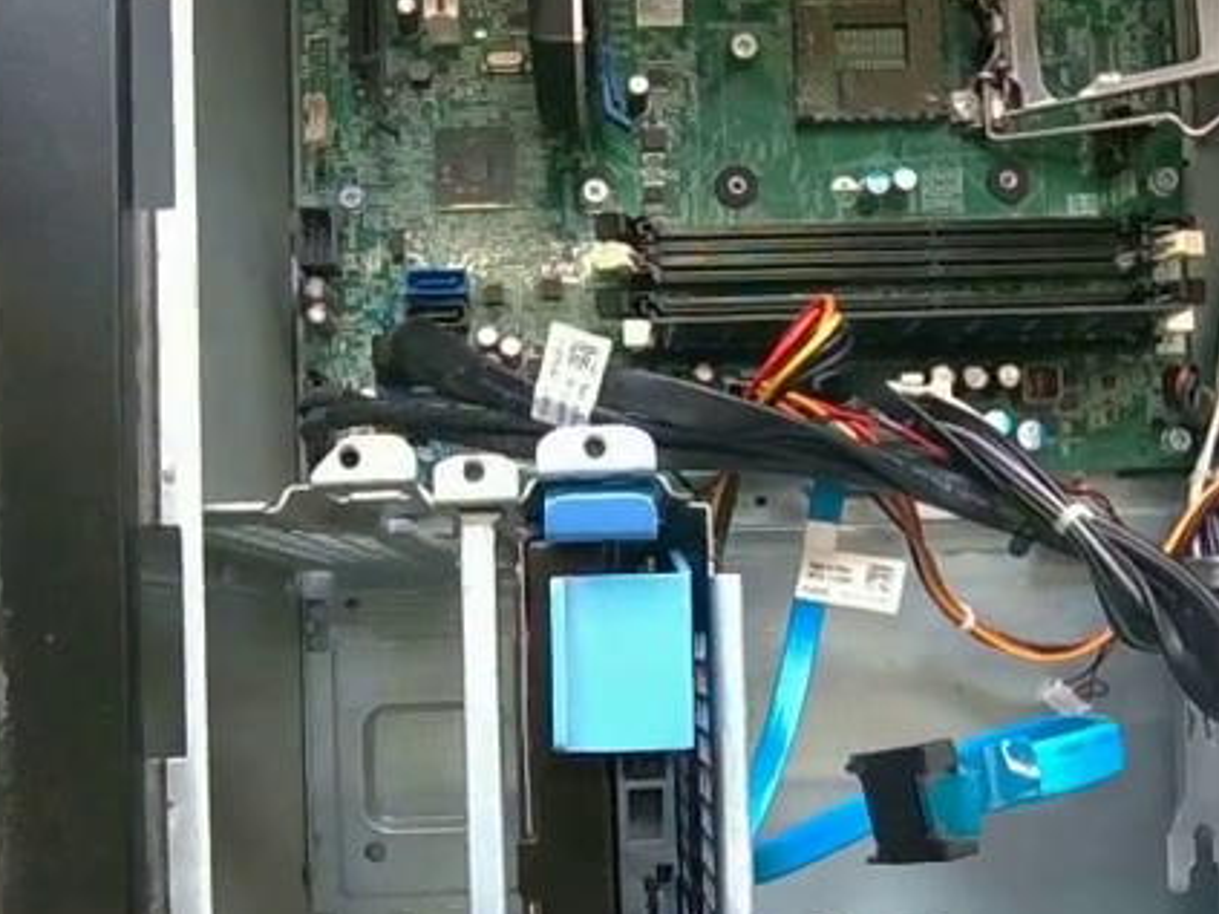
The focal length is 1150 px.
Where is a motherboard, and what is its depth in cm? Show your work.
Location: (649, 122)
Endpoints: (298, 183), (1185, 183)
Size in the image = 1185 - 298 = 887 px
Real size ≈ 24.3 cm
Depth = focal length * real size / size in the image = 1150 * 24.3 / 887 = 31.5 cm
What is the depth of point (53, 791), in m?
0.150
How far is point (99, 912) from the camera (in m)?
0.150
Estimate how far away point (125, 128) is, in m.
0.155
